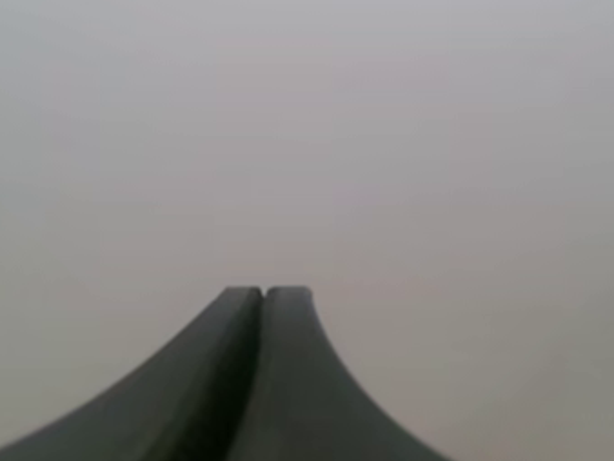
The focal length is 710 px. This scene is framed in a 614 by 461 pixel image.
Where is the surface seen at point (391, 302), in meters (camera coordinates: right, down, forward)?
(0.063, 0.052, 0.533)

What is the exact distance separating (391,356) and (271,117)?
20.1 centimetres

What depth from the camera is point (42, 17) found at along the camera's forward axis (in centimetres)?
48.9

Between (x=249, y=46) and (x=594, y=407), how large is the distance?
37.9cm

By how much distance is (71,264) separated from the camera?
0.53 m

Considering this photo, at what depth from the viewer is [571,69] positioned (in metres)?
0.50

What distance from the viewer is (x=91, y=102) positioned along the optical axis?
0.50 meters

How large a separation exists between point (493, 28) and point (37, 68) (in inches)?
12.79

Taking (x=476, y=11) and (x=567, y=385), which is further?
(x=567, y=385)

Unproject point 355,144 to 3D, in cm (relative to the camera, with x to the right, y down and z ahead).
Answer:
(3.5, -6.3, 50.8)

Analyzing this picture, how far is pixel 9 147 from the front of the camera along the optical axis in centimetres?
51.0

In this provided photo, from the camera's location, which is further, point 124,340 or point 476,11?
point 124,340

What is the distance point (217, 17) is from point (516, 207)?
0.26 meters

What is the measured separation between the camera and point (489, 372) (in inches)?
21.44

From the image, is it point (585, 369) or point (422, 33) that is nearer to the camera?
point (422, 33)

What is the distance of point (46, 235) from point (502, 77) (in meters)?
0.35

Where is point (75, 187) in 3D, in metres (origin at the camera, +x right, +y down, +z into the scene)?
(-0.166, -0.032, 0.516)

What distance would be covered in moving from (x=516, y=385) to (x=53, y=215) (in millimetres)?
367

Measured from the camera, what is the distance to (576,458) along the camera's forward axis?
558 millimetres

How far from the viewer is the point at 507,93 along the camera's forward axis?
500 millimetres

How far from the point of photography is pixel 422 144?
1.666ft
